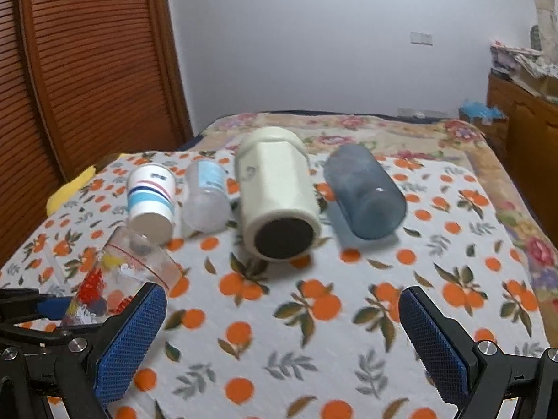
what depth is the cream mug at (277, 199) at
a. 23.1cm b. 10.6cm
a

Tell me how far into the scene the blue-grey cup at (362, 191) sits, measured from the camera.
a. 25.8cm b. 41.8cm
a

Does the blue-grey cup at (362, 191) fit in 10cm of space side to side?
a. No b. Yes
b

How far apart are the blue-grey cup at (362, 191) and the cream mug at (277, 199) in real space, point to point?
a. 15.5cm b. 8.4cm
b

